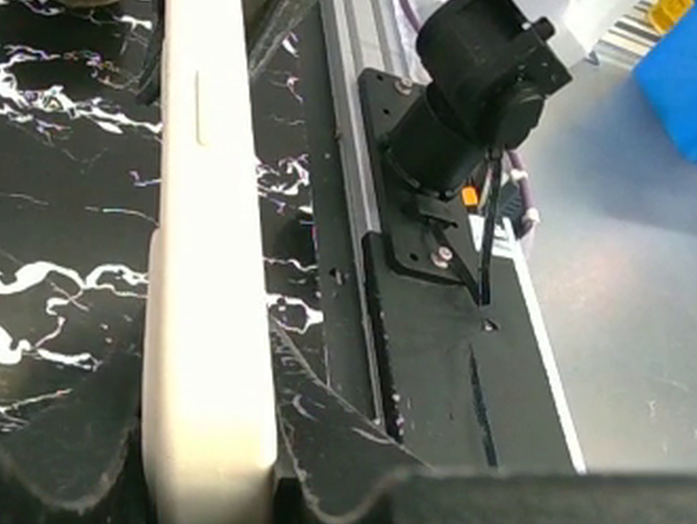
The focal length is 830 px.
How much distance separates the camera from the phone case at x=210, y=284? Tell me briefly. The depth is 88 millimeters.
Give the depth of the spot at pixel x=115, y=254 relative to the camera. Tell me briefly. It's roughly 449 millimeters from the lens.
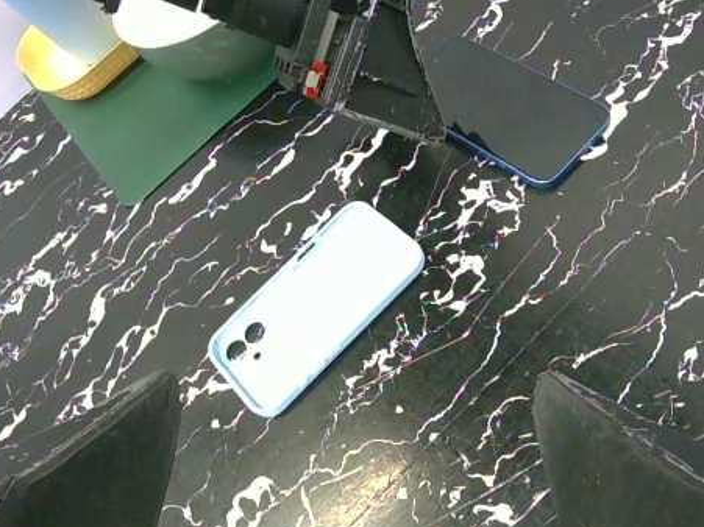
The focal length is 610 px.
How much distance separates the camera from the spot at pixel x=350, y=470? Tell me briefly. The depth is 352 millimeters.
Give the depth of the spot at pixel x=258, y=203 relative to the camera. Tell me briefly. It's roughly 479 millimeters from the lens.
